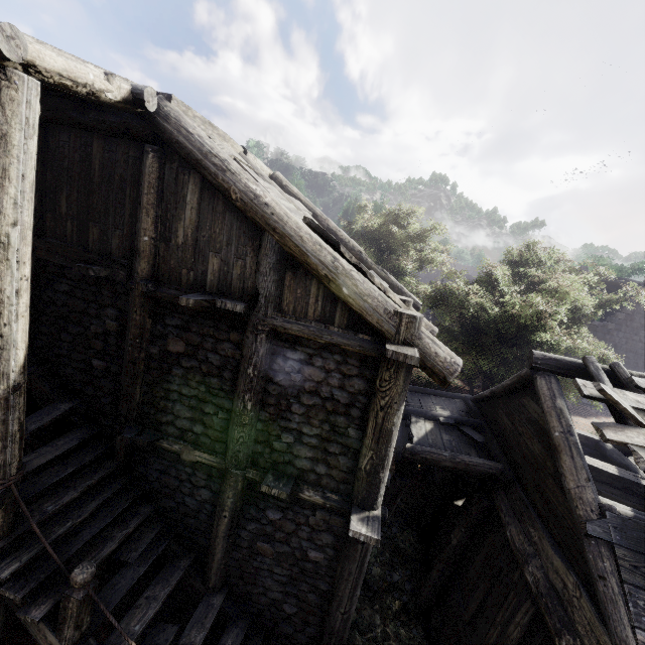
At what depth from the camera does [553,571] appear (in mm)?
5125

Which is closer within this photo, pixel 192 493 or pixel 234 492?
pixel 234 492

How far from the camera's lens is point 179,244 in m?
5.73

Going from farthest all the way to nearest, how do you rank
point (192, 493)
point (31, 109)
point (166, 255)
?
point (192, 493), point (166, 255), point (31, 109)

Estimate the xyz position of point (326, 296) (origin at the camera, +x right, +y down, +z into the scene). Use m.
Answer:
(0.06, -0.43, 5.38)

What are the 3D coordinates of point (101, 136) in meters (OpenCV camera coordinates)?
(-3.89, -3.27, 5.66)

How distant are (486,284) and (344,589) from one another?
13.0 metres

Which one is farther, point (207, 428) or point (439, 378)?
point (207, 428)

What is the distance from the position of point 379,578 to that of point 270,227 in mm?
9854

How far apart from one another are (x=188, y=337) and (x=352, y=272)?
3.23 meters

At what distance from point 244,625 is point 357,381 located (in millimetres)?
5500

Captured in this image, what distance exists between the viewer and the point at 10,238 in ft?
12.5

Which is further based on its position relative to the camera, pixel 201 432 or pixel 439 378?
pixel 201 432

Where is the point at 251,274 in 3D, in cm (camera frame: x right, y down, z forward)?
(-122, -82, 553)

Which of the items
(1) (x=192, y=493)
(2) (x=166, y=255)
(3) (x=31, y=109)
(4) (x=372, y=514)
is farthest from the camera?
(1) (x=192, y=493)

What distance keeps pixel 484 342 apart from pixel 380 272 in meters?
6.46

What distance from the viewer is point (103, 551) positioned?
539cm

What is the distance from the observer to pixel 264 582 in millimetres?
6336

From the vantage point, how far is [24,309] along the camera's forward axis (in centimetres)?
412

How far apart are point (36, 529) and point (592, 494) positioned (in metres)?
8.21

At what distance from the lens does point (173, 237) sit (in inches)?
226

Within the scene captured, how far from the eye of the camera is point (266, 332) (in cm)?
551

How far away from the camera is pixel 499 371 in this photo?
13469mm
